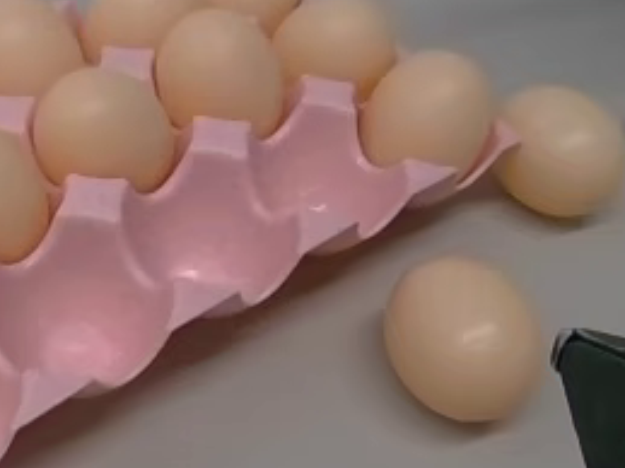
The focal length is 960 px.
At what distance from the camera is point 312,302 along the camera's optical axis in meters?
0.280

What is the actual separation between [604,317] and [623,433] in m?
0.208

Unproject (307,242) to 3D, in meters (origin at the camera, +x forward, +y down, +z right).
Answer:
(0.252, 0.002, -0.002)

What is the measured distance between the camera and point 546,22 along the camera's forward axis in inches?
16.16

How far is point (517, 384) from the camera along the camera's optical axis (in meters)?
0.245

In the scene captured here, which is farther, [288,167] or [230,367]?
[288,167]

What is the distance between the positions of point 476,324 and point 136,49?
0.442ft

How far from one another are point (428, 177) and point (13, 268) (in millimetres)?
122

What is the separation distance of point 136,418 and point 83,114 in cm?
8.3

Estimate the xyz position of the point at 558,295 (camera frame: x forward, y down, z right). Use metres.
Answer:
(0.300, 0.019, 0.072)

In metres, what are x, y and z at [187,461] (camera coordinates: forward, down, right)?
(0.232, 0.057, -0.031)

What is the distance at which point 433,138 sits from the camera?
0.294m

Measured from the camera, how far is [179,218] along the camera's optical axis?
267 mm

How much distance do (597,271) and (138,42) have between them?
0.159 m

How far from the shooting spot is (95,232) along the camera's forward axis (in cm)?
24.2

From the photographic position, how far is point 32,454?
0.742 ft

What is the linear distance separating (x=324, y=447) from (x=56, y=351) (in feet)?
0.240

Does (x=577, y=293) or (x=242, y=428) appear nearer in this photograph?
(x=242, y=428)

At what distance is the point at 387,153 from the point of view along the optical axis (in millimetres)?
296

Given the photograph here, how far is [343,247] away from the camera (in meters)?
0.274
